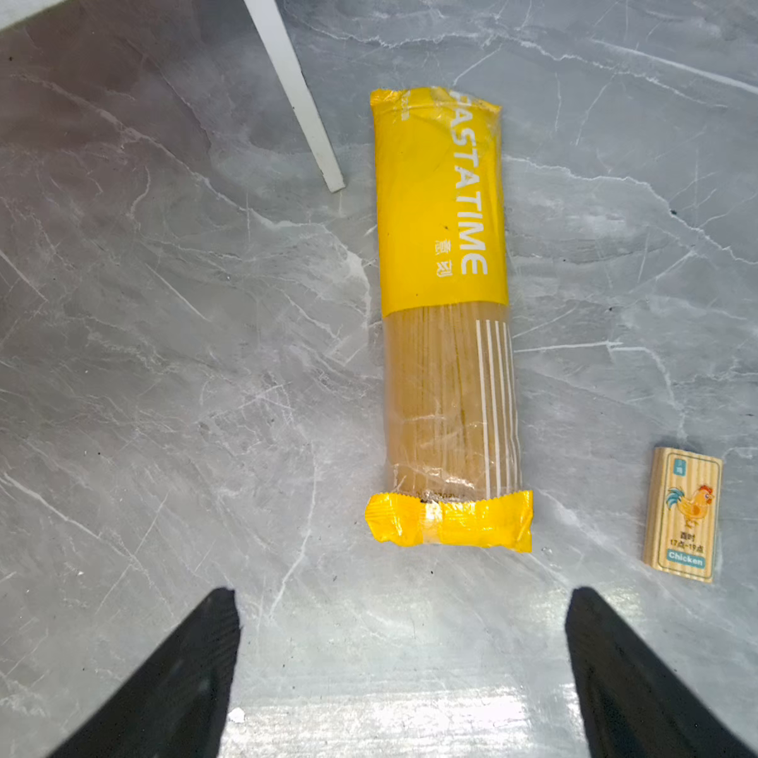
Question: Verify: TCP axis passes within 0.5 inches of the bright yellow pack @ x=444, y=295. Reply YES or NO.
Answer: NO

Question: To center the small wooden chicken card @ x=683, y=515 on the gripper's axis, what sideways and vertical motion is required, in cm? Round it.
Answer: Right 15 centimeters; down 8 centimeters

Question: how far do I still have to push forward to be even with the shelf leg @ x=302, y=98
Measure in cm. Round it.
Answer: About 20 centimeters

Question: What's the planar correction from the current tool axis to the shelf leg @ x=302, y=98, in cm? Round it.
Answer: Left 5 centimeters; up 10 centimeters

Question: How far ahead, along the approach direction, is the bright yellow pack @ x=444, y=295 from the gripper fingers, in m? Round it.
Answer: About 0.17 meters

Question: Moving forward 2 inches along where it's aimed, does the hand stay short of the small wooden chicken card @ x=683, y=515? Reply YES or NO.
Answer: YES

